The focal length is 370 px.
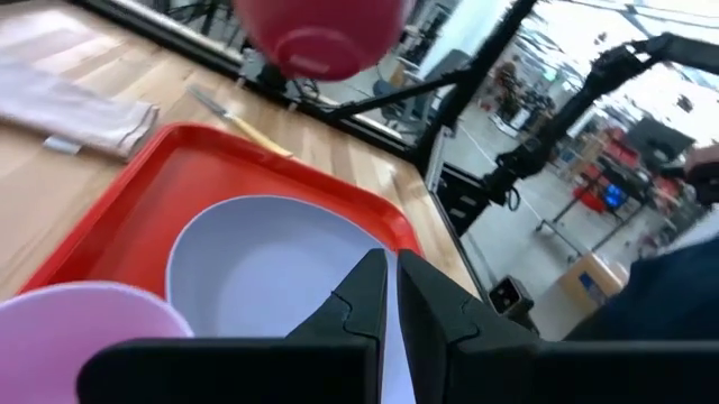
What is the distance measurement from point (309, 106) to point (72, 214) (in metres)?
0.513

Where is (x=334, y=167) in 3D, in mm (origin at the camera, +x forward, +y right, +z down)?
(622, -47, -64)

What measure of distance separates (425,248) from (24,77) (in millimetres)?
530

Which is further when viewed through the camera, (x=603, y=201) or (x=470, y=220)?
(x=603, y=201)

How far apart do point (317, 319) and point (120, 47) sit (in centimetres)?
68.2

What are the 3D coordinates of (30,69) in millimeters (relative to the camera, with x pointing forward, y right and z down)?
(404, -371, -153)

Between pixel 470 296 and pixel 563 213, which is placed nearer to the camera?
pixel 470 296

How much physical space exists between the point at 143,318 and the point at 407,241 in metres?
0.385

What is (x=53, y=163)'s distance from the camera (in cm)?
32.6

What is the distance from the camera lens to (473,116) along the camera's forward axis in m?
4.857

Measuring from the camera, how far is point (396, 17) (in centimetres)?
26.7

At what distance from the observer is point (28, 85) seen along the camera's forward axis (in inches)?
14.95

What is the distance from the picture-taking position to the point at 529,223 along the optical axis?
4016 millimetres

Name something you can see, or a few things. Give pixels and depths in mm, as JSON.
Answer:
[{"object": "mug", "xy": [79, 338], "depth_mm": 172}]

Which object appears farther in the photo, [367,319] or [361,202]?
[361,202]

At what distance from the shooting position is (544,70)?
483.2cm

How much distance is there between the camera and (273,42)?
0.262m

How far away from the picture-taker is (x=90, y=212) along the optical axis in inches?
11.04
